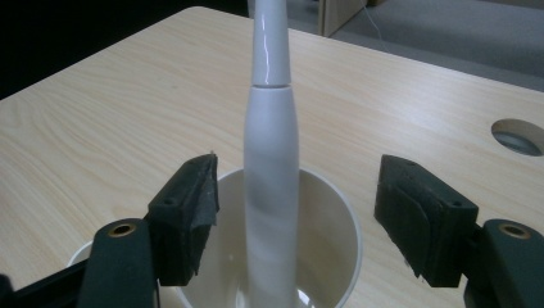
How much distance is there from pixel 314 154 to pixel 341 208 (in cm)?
14.7

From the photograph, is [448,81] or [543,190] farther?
[448,81]

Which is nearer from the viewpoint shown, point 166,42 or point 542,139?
point 542,139

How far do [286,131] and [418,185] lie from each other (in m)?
0.048

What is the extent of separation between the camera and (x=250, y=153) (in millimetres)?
110

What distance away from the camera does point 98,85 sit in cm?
36.8

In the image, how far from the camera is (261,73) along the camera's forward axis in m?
0.101

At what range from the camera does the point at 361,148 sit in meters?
0.264

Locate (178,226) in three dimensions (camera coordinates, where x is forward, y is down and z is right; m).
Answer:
(0.066, 0.017, -0.022)

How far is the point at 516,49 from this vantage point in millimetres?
1553

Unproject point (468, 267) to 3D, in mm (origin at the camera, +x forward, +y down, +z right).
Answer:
(67, 28, 48)

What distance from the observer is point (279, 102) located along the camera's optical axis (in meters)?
0.102

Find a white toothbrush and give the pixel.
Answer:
[270,193]

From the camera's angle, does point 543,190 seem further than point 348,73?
No

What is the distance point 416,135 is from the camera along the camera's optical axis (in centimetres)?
27.0

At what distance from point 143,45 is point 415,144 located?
0.409m

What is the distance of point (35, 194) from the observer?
257 mm

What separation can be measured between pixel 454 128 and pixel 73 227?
35.8 centimetres

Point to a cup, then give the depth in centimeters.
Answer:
(340, 225), 12.5 centimeters
